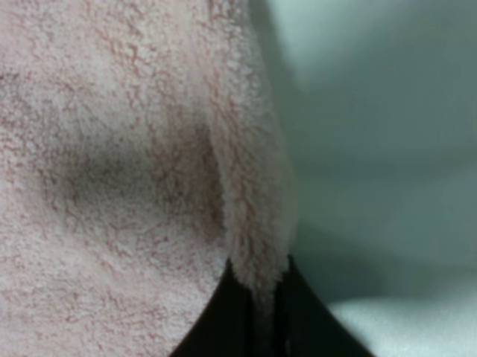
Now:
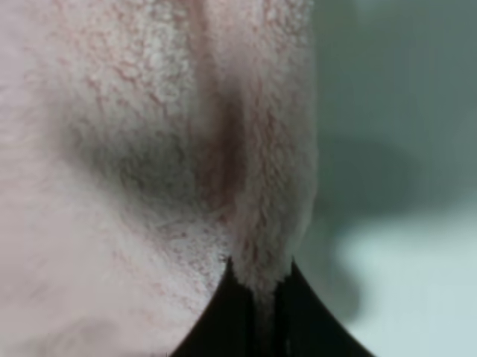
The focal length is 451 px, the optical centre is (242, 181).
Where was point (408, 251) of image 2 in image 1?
[444, 335]
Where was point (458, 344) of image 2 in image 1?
out of view
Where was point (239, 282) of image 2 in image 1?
on the gripper
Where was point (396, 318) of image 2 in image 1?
out of view
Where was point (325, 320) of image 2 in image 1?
on the gripper
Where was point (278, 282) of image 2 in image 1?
on the gripper
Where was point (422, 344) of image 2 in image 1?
out of view
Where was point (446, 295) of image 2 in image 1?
out of view
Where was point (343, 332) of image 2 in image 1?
on the gripper
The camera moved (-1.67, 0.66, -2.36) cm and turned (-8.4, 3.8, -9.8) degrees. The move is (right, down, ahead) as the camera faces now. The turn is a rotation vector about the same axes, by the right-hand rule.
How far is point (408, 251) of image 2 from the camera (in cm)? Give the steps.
In image 1: (444, 335)
Lens distortion: small
Without the rotation = (444, 335) rotated by (8.4, -3.8, 9.8) degrees = (380, 289)
Disparity in y = 289 - 251 = 38 px
Pixels from centre = 289 - 181 = 108 px
Depth = (focal length * move down - pixels from centre * move ahead) / disparity = (451 * 0.66 - 108 * (-2.36)) / 38 = (297.66 - (-254.88)) / 38 = 552.54 / 38 = 14.5 cm
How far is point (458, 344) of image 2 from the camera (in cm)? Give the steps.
In image 1: out of view, so can't triangulate
Estimated depth ≈ 16.6 cm
